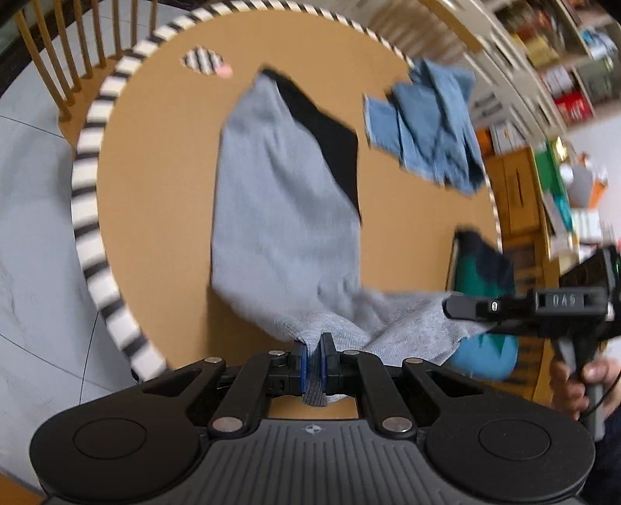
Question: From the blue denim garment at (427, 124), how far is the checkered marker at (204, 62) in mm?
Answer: 390 millimeters.

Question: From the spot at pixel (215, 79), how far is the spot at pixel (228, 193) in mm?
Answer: 176 millimeters.

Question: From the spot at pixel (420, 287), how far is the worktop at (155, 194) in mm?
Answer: 386 millimeters.

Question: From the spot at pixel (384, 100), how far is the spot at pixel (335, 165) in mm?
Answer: 235 millimeters.

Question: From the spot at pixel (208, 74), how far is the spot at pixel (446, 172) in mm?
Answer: 447 millimeters.

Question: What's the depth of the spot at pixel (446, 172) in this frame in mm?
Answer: 497 millimeters.

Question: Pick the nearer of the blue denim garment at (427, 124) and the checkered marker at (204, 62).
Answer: The checkered marker.

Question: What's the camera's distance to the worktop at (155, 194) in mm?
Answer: 255 millimeters.

